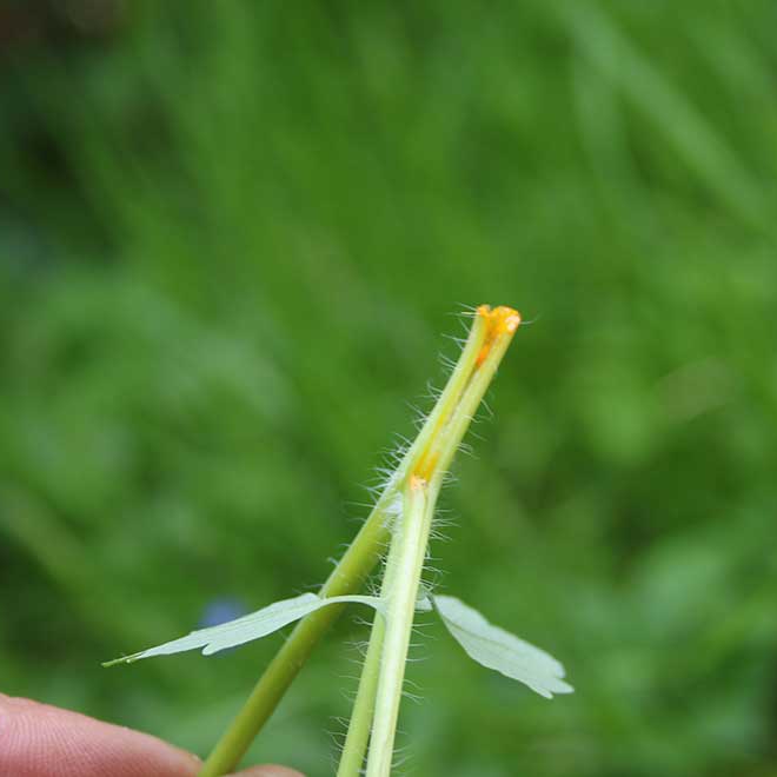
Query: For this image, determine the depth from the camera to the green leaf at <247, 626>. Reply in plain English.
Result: Approximately 18.7 centimetres.
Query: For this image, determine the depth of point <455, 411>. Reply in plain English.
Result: Approximately 18.8 centimetres.
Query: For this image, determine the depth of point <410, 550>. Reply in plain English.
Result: Approximately 18.4 centimetres.
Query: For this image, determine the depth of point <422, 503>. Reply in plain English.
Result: Approximately 18.6 centimetres.
